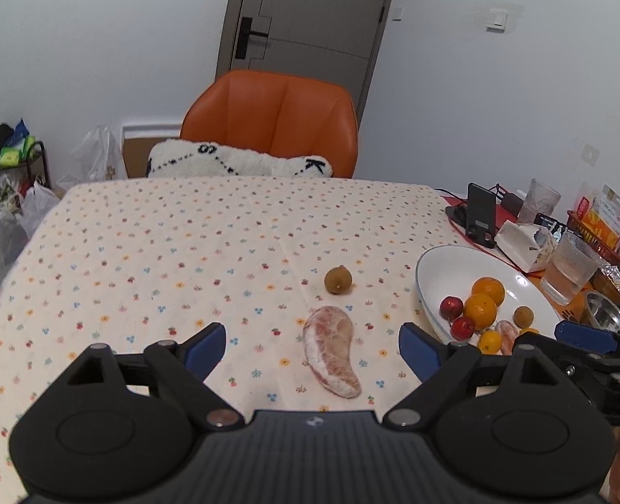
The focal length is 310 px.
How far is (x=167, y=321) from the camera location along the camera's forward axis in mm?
244

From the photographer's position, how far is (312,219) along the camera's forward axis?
431mm

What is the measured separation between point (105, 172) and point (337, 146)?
1.163 m

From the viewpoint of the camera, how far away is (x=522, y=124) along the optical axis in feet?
2.669

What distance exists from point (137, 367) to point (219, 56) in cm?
165.4

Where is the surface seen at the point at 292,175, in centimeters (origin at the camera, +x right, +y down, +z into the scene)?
(-4.1, -18.4, 73.1)

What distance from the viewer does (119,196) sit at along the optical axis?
1.284 feet

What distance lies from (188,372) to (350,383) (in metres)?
0.165

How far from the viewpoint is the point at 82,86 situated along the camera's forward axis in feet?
3.650

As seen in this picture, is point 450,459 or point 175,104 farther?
point 175,104

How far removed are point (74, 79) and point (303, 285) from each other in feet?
5.594

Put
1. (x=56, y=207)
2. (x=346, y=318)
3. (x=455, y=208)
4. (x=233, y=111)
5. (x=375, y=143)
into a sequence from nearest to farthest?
(x=346, y=318)
(x=56, y=207)
(x=455, y=208)
(x=233, y=111)
(x=375, y=143)

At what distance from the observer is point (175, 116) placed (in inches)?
56.56

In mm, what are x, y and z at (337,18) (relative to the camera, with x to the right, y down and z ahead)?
(148, -1289, 1351)

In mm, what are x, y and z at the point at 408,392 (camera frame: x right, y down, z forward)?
(82, 117, 231)

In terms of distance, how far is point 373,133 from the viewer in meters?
1.673

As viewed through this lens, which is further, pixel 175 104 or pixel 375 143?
pixel 375 143

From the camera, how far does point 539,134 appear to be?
759mm

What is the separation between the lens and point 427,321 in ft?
1.000

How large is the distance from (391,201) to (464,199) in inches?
9.67

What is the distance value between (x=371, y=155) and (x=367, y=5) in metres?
0.930

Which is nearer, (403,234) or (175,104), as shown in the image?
(403,234)

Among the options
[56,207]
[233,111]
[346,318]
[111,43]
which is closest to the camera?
[346,318]
